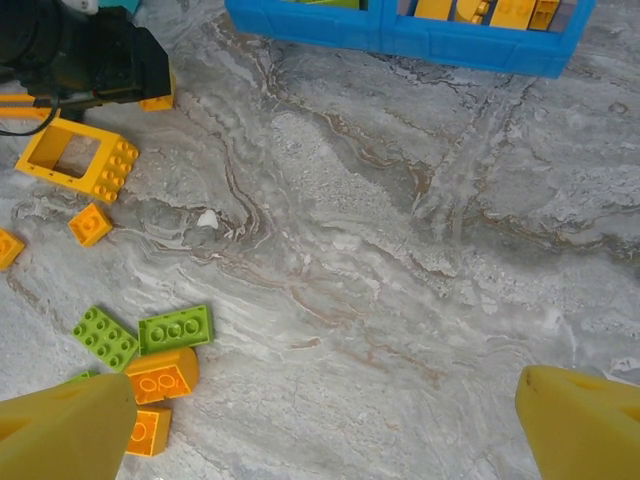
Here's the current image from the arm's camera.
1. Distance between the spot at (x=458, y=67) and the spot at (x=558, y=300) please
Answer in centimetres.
23.0cm
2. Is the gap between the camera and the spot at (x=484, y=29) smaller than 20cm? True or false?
false
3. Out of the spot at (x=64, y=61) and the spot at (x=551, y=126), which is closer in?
the spot at (x=64, y=61)
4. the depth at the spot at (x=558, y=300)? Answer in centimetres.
29.8cm
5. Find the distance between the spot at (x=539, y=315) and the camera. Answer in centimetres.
29.7cm
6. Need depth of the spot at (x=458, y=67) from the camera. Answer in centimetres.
37.1cm
